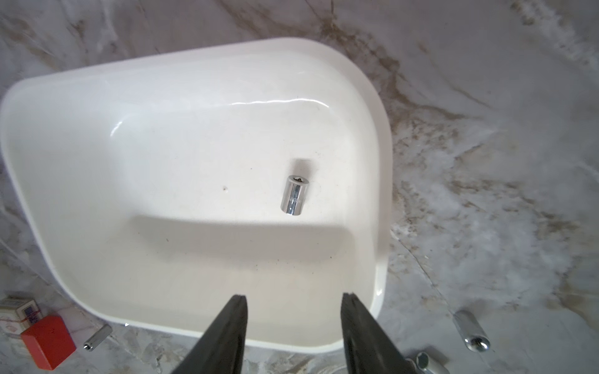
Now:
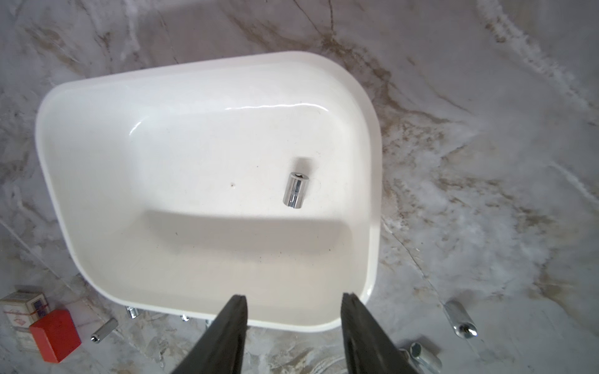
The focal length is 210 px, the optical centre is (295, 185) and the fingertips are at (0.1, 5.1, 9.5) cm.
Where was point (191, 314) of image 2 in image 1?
[182, 332]
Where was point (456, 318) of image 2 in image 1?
[467, 330]
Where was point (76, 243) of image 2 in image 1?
[54, 256]
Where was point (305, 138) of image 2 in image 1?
[303, 137]
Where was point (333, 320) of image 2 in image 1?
[335, 341]
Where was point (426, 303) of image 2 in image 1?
[434, 312]
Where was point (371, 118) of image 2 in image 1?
[379, 114]
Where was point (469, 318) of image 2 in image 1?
[481, 330]
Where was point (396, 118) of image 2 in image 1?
[404, 114]
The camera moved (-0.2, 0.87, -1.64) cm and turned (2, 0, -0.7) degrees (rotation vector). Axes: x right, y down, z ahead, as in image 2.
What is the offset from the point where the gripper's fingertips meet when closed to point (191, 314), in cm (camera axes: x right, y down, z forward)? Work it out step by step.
Match in image 1: (182, 332)
Lens distortion: small
Corrected for the turn = (182, 332) rotated by (-2, 0, 0.7) degrees = (177, 342)
Parallax in y = 342 − 314 = 28 px
Pixels from centre = 342 − 185 = 157 px
Depth = (focal length × move down − pixels from centre × move ahead) ÷ parallax = (210 × 0.87 − 157 × (-1.64)) ÷ 28 = (182.7 − (-257.48)) ÷ 28 = 440.18 ÷ 28 = 15.7 cm
Right of the camera ≈ -7.8 cm
Down from the camera ≈ 9.0 cm
Offset = (right, down, depth) − fingertips = (-7.8, 9.0, 15.7) − (0.1, 5.1, 9.5) = (-7.9, 3.9, 6.2) cm
Is that point where the fingertips would close? no
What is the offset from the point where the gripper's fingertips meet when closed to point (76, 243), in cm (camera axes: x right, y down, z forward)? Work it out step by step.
Match in image 1: (54, 256)
Lens distortion: small
Corrected for the turn = (54, 256) rotated by (-2, 0, 0.7) degrees = (50, 261)
Parallax in x = 50 − 76 = -26 px
Pixels from centre = 50 − 295 = -245 px
Depth = (focal length × move right − pixels from centre × move ahead) ÷ parallax = (210 × (-0.2) − (-245) × (-1.64)) ÷ (-26) = (-42 − 401.8) ÷ (-26) = -443.8 ÷ (-26) = 17.1 cm
Right of the camera ≈ -17.9 cm
Down from the camera ≈ 4.4 cm
Offset = (right, down, depth) − fingertips = (-17.9, 4.4, 17.1) − (0.1, 5.1, 9.5) = (-18.0, -0.7, 7.6) cm
Is that point where the fingertips would close? no
